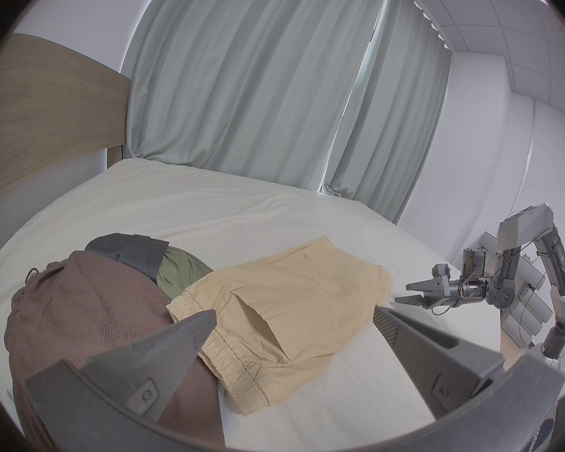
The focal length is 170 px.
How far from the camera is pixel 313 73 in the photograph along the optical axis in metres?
0.892

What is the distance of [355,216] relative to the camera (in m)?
1.027

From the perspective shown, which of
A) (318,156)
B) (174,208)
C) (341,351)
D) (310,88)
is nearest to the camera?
(341,351)

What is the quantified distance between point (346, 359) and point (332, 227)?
542 mm

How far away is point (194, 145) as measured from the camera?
914 millimetres

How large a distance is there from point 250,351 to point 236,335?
0.025m

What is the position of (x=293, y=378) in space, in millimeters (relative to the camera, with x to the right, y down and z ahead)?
(10, 170, 149)

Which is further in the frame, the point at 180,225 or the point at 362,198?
the point at 362,198

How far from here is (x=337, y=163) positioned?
1.341 meters

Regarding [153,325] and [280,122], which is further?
[280,122]

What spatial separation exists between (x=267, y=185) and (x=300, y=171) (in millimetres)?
354

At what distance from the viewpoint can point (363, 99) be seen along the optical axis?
1095 millimetres

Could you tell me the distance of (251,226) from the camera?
1.646 feet

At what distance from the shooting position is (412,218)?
5.790 ft

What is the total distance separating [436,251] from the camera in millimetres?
1492

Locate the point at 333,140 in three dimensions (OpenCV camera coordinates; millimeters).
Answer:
(400, -677, 1217)

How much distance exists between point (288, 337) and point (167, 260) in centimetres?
21.2

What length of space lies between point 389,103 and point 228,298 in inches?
71.55

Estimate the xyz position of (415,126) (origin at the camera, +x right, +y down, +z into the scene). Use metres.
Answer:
(1.405, -1.074, 1.336)

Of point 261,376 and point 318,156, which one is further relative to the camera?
point 318,156

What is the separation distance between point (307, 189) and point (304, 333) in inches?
50.13

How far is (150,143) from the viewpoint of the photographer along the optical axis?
0.801 m

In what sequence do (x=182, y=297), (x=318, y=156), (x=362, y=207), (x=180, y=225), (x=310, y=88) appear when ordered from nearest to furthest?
(x=182, y=297) → (x=180, y=225) → (x=310, y=88) → (x=318, y=156) → (x=362, y=207)
